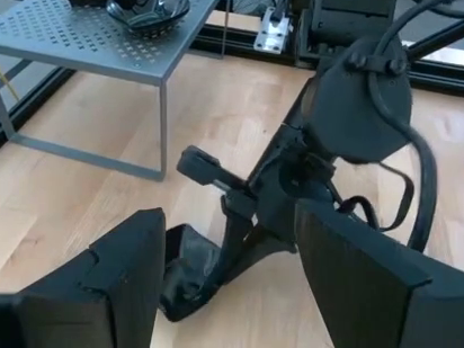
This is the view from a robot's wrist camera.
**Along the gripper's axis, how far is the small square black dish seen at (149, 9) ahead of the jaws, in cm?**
32 cm.

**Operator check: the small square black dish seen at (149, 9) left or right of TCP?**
Left.

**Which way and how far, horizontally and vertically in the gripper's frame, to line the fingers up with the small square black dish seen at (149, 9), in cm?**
Left 6 cm, then up 6 cm.

